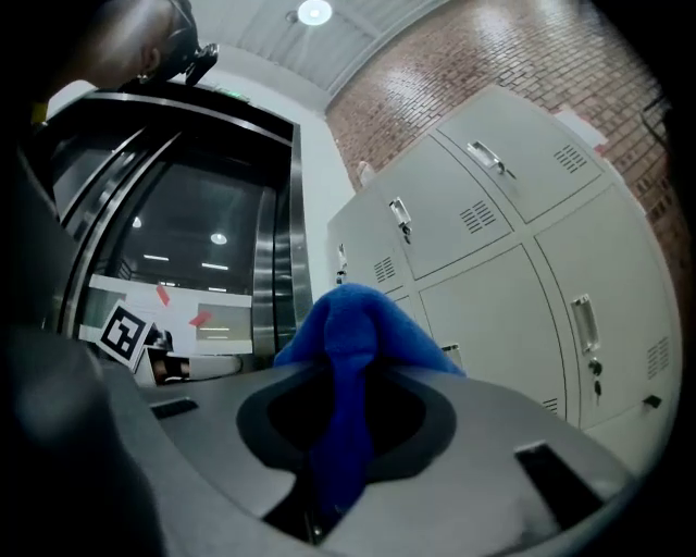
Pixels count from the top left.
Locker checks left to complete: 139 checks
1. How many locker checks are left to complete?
There are 139 checks left to complete.
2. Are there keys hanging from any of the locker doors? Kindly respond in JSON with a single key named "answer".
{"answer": "yes"}
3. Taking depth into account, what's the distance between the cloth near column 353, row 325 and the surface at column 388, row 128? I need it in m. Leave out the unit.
1.659
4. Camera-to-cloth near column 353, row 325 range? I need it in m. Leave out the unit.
0.092
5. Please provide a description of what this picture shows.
The picture is a fisheye view, apparently from a gripper holding a piece of blue fabric, with pale metal lockers, a brick wall and a dark, metal-framed glass door or panel in the surroundings.
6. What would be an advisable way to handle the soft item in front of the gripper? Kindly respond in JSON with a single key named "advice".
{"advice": "Grip the blue fabric gently but firmly, and keep its loose edges clear of the locker handles and keys so that it does not snag."}
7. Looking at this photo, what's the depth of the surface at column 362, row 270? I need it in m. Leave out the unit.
0.560
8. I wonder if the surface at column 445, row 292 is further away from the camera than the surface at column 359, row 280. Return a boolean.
false
